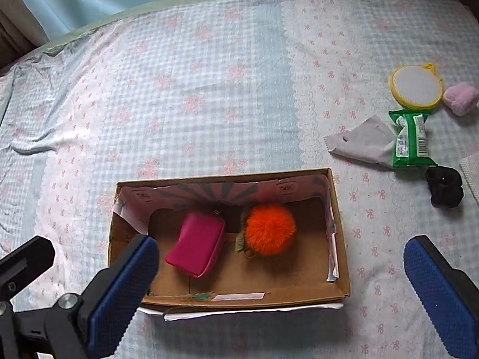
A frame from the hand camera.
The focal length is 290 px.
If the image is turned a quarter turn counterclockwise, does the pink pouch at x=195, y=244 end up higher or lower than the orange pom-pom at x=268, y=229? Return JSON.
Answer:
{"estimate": "lower"}
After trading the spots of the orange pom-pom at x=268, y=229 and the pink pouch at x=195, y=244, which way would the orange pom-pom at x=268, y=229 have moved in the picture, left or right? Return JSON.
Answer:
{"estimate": "left"}
